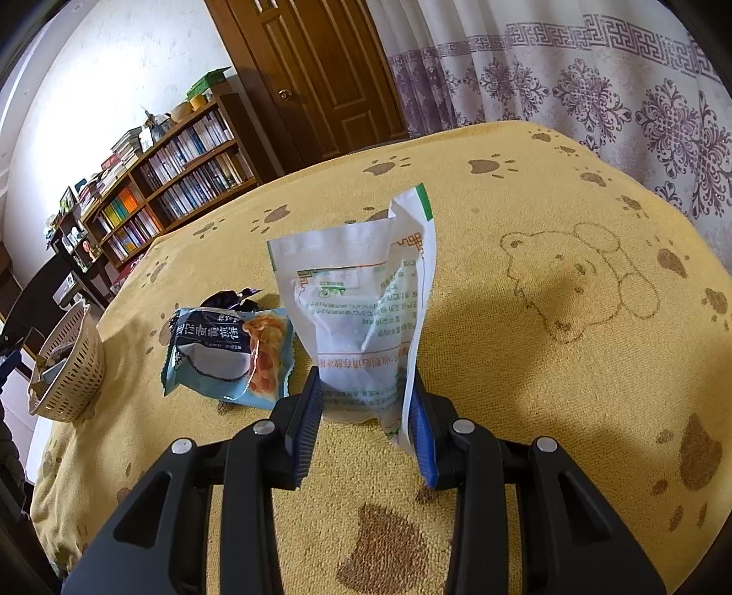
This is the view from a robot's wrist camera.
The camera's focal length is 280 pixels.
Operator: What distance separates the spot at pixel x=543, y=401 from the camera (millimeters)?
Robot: About 102 mm
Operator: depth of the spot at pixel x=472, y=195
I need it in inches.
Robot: About 9.0 in
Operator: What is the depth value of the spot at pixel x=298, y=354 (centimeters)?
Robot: About 16.6 cm
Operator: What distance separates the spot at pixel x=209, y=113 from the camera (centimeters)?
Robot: About 108.3 cm
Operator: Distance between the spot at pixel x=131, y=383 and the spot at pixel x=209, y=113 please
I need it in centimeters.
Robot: About 150.7 cm
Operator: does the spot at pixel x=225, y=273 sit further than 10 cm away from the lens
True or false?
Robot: True
